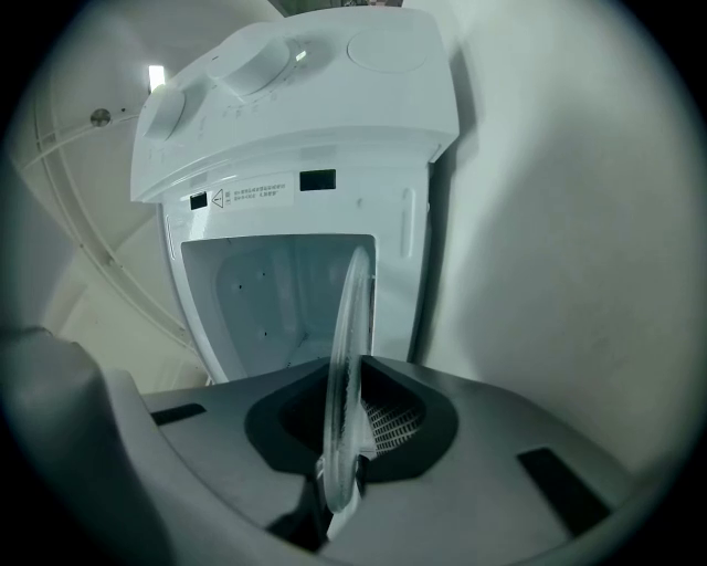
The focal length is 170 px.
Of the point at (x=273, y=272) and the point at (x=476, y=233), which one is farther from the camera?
point at (x=273, y=272)
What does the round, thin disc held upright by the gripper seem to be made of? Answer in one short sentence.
It seems to be made of clear glass.
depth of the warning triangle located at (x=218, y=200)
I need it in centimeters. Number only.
9.3
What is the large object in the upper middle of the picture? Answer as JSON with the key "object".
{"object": "a white microwave oven with its door open"}
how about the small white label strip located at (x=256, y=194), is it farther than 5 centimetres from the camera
yes
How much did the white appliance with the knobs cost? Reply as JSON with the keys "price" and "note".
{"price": null, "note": "The photo doesn't show what the appliance cost, so I can't tell."}
